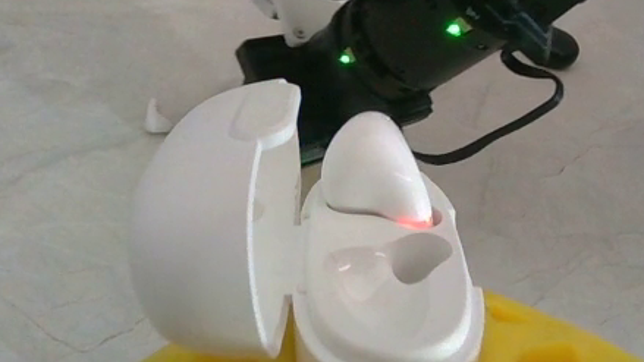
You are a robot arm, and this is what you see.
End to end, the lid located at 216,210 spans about 3.0 centimetres.
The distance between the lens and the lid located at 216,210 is 5.8 centimetres.
